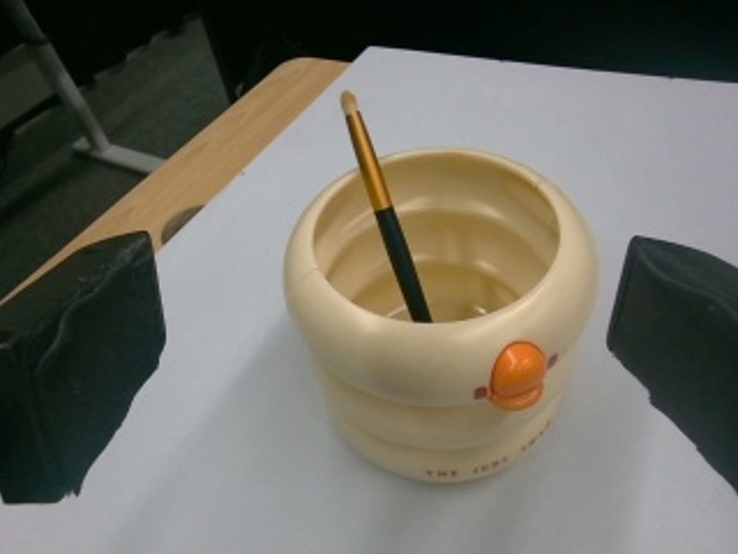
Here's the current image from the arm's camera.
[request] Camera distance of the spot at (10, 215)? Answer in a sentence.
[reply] By my estimate, the spot at (10, 215) is 1.490 m from the camera.
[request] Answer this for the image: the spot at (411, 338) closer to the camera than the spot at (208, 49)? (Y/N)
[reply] Y
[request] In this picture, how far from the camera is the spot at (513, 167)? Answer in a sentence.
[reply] By my estimate, the spot at (513, 167) is 0.181 m from the camera.
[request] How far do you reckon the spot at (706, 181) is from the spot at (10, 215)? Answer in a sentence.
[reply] distance from the spot at (706, 181) to the spot at (10, 215) is roughly 1.768 m
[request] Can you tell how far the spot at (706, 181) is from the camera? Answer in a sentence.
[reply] Seen from the camera, the spot at (706, 181) lies at a depth of 0.304 m.
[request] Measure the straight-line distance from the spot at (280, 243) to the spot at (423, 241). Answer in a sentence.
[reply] A string stretched from the spot at (280, 243) to the spot at (423, 241) would measure 0.125 m.
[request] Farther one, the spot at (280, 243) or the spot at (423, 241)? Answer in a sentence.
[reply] Of the spot at (280, 243) and the spot at (423, 241), the camera is farther from the spot at (280, 243).
